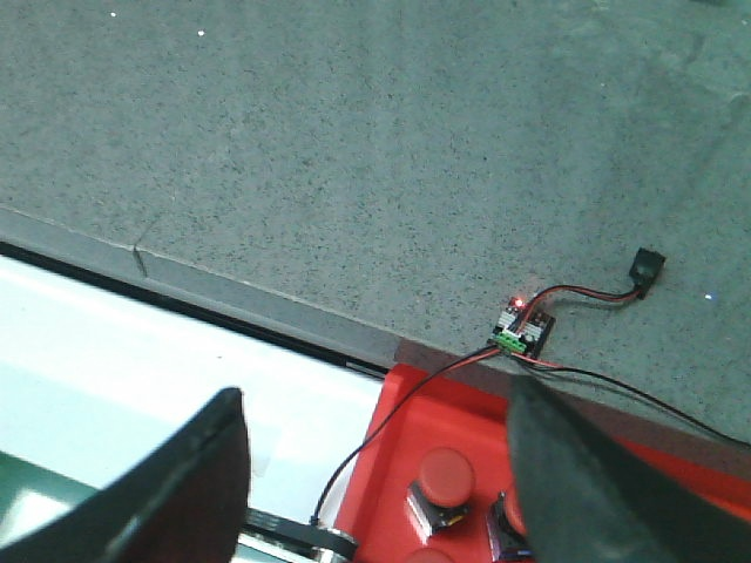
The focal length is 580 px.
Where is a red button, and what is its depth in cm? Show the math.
Pixel: (447, 474)
Edge pixels: (418, 477), (473, 477)
Size in the image = 473 - 418 = 55 px
Actual size ≈ 3.6 cm
Distance = focal length × actual size / size in the image = 580 × 3.6 / 55 = 38.0 cm
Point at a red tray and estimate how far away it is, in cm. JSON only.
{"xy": [452, 415], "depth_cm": 48.1}
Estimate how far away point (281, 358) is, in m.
0.511
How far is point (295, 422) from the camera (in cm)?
47.3
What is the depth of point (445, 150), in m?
0.553
